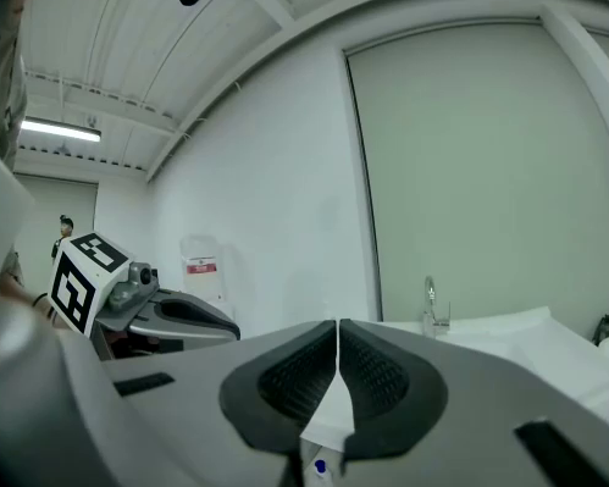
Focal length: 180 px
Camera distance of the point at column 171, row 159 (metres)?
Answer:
2.374 metres
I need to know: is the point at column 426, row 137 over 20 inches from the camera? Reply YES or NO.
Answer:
YES
